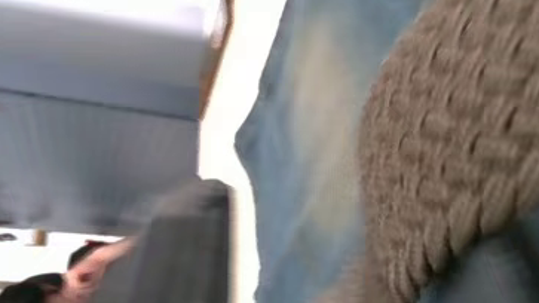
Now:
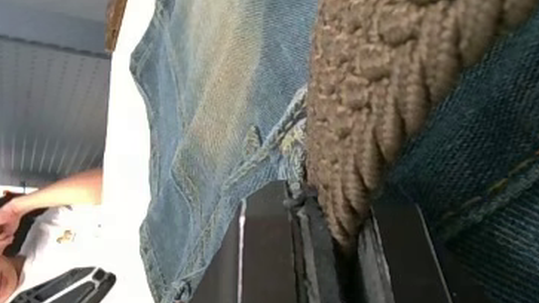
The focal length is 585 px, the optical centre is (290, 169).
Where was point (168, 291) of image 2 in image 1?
out of view
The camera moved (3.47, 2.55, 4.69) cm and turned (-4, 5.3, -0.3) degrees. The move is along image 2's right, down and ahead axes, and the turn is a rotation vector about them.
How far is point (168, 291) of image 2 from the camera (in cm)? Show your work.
In image 1: out of view, so can't triangulate
Depth by eye ≈ 34.8 cm
